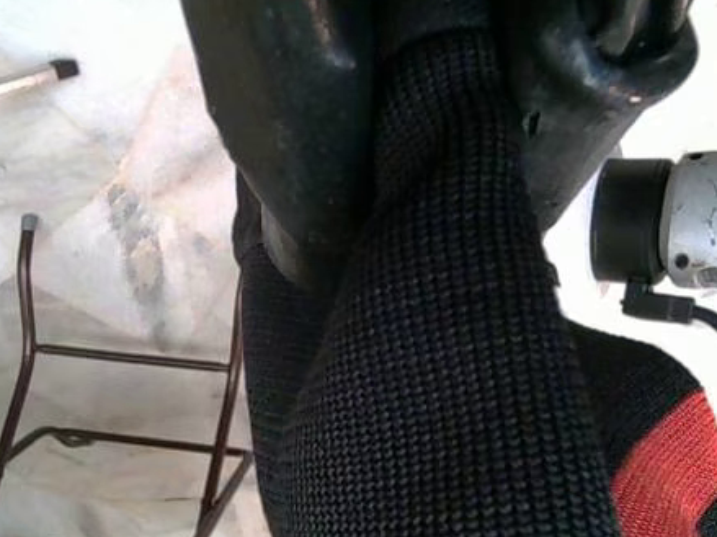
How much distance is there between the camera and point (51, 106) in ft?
3.239

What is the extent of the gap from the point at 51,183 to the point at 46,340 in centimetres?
37.9

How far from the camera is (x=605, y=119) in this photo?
66 millimetres

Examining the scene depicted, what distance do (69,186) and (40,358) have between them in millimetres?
449

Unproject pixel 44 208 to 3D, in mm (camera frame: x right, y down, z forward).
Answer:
(-523, -101, 1094)

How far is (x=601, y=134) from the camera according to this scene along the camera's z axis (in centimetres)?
6.8

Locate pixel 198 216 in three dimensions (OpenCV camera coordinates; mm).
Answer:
(-261, -85, 1079)

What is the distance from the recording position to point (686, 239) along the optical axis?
25.6cm

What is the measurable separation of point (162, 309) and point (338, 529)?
47.29 inches

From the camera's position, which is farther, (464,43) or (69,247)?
(69,247)

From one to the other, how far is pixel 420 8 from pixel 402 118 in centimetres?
1.0

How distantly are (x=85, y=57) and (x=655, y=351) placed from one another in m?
0.996

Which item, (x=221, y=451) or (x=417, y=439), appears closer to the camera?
(x=417, y=439)

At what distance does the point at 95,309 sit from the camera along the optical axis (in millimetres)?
1221

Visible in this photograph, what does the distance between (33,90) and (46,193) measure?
0.175m

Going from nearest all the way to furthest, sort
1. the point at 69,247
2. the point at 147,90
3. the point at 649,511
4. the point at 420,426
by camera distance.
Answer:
the point at 420,426
the point at 649,511
the point at 147,90
the point at 69,247

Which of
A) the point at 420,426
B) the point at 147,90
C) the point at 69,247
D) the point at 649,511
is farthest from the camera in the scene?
the point at 69,247

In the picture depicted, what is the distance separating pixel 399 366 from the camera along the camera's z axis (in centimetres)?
5.7

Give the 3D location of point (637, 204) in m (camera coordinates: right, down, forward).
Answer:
(0.112, -0.025, 0.267)

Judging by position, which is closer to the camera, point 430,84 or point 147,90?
point 430,84

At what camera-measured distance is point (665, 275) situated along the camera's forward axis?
0.896ft

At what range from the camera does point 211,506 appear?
1.000 m

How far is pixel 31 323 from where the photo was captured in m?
1.096
